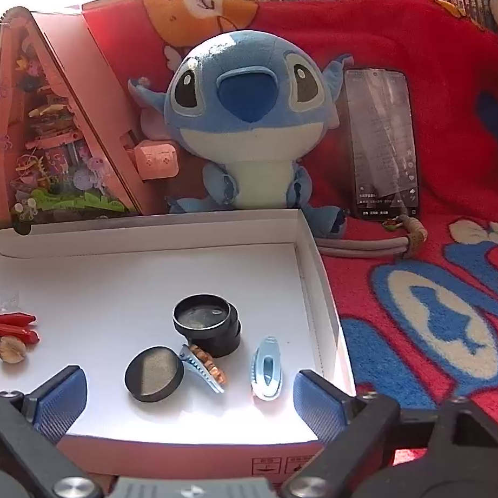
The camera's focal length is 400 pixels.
**Question:** On the horizontal interval spanning the centers of the phone and the dark round lid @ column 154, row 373, which end, right or left, is the phone at?
**Answer:** right

**Question:** When the wrist drifts left in the image from above the dark round lid, is it going toward or away from the phone?
**Answer:** away from

**Question:** Is a small leftward camera yaw a good way to centre the shallow white cardboard box @ column 104, row 285?
**Answer:** yes

**Question:** Taking min over x of the image's centre point and the shallow white cardboard box @ column 104, row 285, which would be picked, the centre or the object?
**Answer:** the object

**Question:** Treating the picture as a map oriented with north at the top, which is further south: the dark round lid or the phone?
**Answer:** the dark round lid

**Question:** If a photographer sorted just the dark round lid and the phone into near and far layers, would the dark round lid go in the background or the foreground?
**Answer:** the foreground

